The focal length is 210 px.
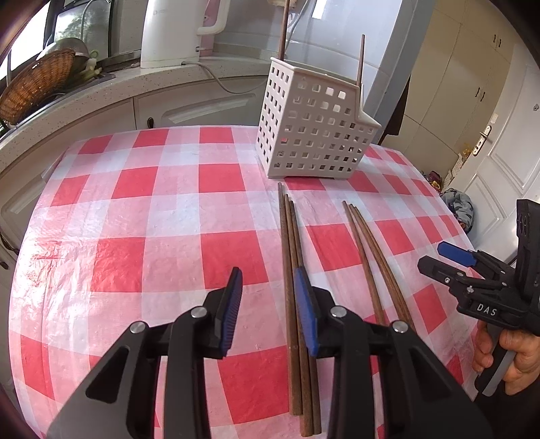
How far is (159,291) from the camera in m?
0.151

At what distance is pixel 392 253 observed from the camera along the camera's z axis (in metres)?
0.236

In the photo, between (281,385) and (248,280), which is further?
(248,280)

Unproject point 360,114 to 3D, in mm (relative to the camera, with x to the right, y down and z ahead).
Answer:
(137, -160, 259)

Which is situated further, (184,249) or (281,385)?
(184,249)

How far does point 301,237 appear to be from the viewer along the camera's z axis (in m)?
0.221

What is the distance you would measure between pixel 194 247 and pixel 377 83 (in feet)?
2.010

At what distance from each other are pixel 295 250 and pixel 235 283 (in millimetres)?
110

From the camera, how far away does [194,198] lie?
225 mm

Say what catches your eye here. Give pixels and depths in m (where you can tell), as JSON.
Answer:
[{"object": "wicker basket", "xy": [37, 84]}, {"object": "perforated white cutlery caddy", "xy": [314, 132], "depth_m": 0.231}, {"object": "panelled white door", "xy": [500, 145]}, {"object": "white electric kettle", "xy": [172, 34]}, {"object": "red-and-white checked plastic cloth", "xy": [152, 216], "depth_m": 0.197}, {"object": "speckled stone counter", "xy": [101, 88]}]

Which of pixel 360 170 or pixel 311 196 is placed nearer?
pixel 311 196

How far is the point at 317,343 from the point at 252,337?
0.100m

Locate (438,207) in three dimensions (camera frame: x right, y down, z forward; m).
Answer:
(0.395, -0.035, 0.365)

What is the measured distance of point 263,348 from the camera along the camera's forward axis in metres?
0.142

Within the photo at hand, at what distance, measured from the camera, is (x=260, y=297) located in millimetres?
170

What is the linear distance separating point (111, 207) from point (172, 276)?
0.120m

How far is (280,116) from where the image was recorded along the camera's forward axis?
20.6 centimetres

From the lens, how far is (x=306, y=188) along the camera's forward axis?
278 millimetres
